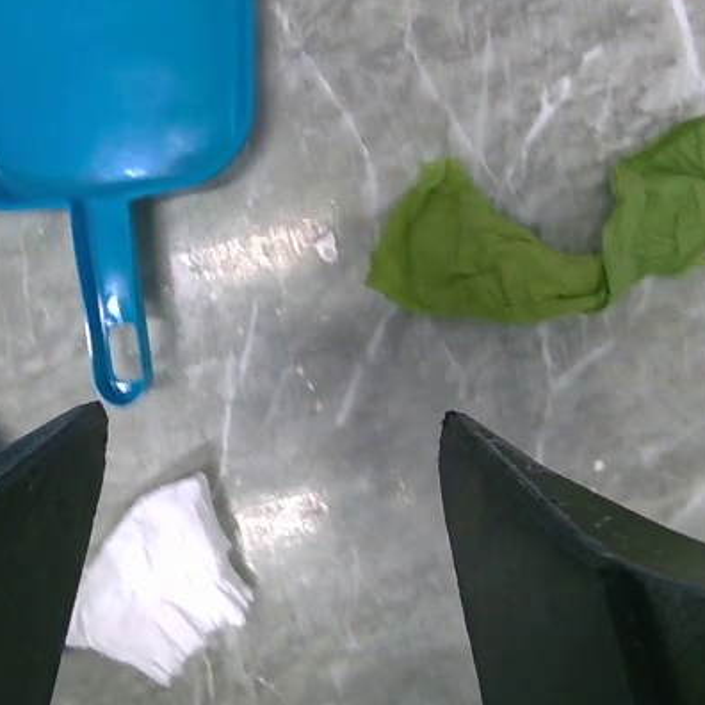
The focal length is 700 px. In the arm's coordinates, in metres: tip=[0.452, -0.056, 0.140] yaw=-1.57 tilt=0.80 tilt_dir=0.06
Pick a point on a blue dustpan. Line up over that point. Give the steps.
Blue dustpan: pixel (86, 34)
Going straight down, the gripper lands at: (307, 361)
Offset right in the image: about -0.083 m
Offset up in the image: about 0.122 m
Image right, in the arm's axes = (cos(yaw), sin(yaw)) = (cos(-1.57), sin(-1.57)) = (0.001, -1.000)
Image up, in the arm's axes = (-sin(yaw), cos(yaw)) = (1.000, 0.001)
Move = offset right * image right + offset up * image up = -0.083 * (0.001, -1.000) + 0.122 * (1.000, 0.001) = (0.122, 0.083) m
Goal = tip + move = (0.452, -0.056) + (0.122, 0.083) = (0.574, 0.027) m
Distance to move = sqrt(0.122^2 + 0.083^2) = 0.148 m
Lined up to begin with (within 0.02 m)? 0.148 >= 0.02, so no
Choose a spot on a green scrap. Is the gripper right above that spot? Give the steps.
Green scrap: pixel (451, 257)
Going straight down, the gripper lands at: (307, 361)
Offset right in the image: about 0.052 m
Offset up in the image: about 0.040 m
Image right, in the arm's axes = (cos(yaw), sin(yaw)) = (cos(-1.57), sin(-1.57)) = (0.001, -1.000)
Image up, in the arm's axes = (-sin(yaw), cos(yaw)) = (1.000, 0.001)
Move = offset right * image right + offset up * image up = 0.052 * (0.001, -1.000) + 0.040 * (1.000, 0.001) = (0.040, -0.052) m
Goal = tip + move = (0.452, -0.056) + (0.040, -0.052) = (0.492, -0.108) m
Distance to move = sqrt(0.040^2 + (-0.052)^2) = 0.066 m
Lined up (within 0.02 m)? 0.066 >= 0.02, so no
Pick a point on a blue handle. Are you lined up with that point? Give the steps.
Blue handle: pixel (102, 237)
Going straight down, the gripper lands at: (307, 361)
Offset right in the image: about -0.073 m
Offset up in the image: about 0.046 m
Image right, in the arm's axes = (cos(yaw), sin(yaw)) = (cos(-1.57), sin(-1.57)) = (0.001, -1.000)
Image up, in the arm's axes = (-sin(yaw), cos(yaw)) = (1.000, 0.001)
Move = offset right * image right + offset up * image up = -0.073 * (0.001, -1.000) + 0.046 * (1.000, 0.001) = (0.046, 0.073) m
Goal = tip + move = (0.452, -0.056) + (0.046, 0.073) = (0.498, 0.017) m
Distance to move = sqrt(0.046^2 + 0.073^2) = 0.086 m
Lined up (within 0.02 m)? 0.086 >= 0.02, so no
